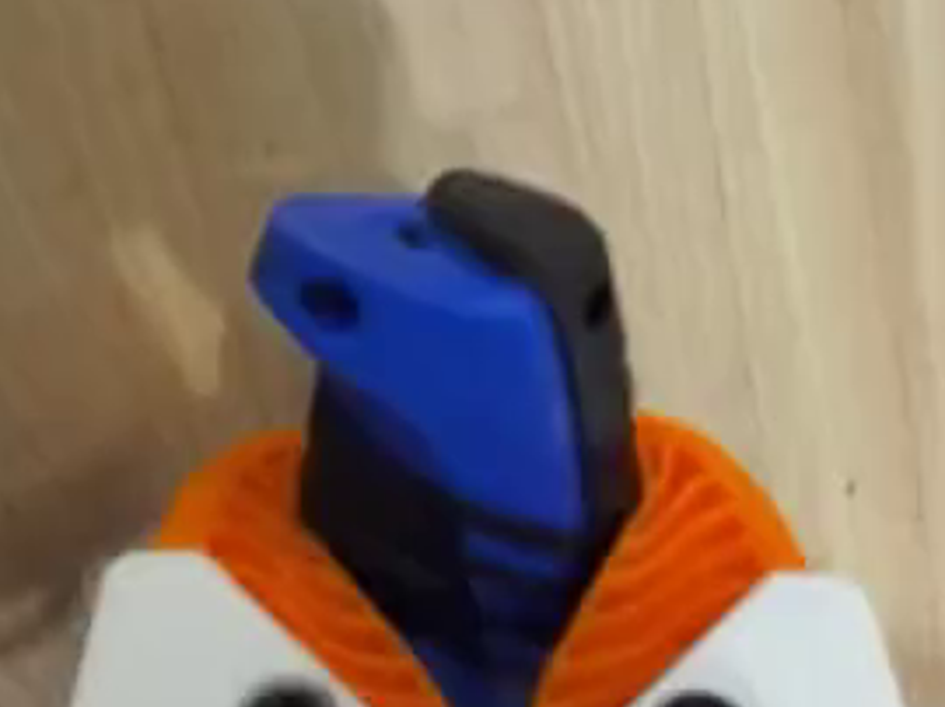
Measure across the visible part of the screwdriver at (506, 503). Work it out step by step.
Real size: about 4.3 cm
Edge pixels: (321, 542), (640, 475)
Size in pixels = sqrt((640 - 321)^2 + (542 - 475)^2) = 326 px
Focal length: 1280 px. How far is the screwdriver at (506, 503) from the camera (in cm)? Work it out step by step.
Distance = focal length * real size / size in pixels = 1280 * 4.3 / 326 = 16.9 cm
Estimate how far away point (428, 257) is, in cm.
16.1
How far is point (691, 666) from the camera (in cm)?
14.4
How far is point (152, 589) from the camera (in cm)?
15.8
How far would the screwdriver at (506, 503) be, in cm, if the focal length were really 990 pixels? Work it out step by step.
Distance = focal length * real size / size in pixels = 990 * 4.3 / 326 = 13.1 cm
